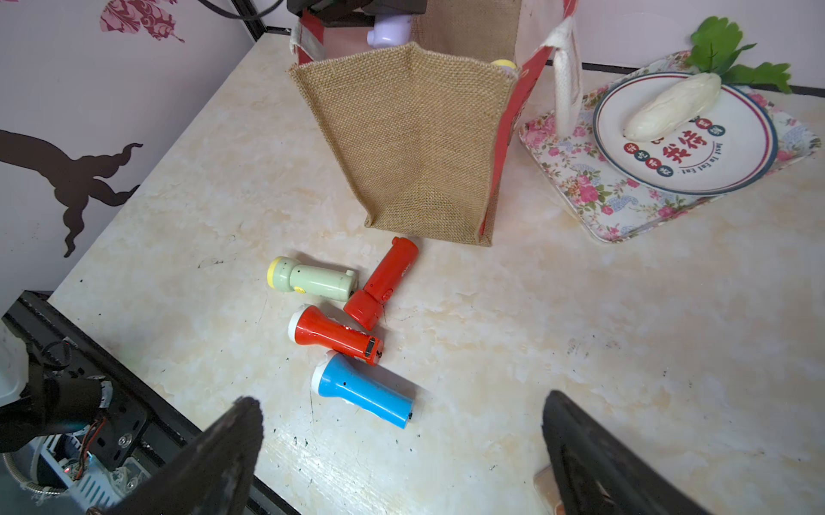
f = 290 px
Query: If a person looks straight into the lens, is the pale green flashlight on their right side relative to the white radish?
Result: Yes.
Query: Cropping steadily from the right border, which object starts losing pixels first: the white radish or the pale green flashlight?
Result: The white radish.
Query: If the floral tray at pixel (620,208) were pushed a little toward the left edge of the frame, would it get farther from the centre?
Result: No.
Query: Of the two upright gridlines in a rule-of-thirds overlay, which one, left or right, is more distant from the white plate at pixel (717,152)?
Result: Left.
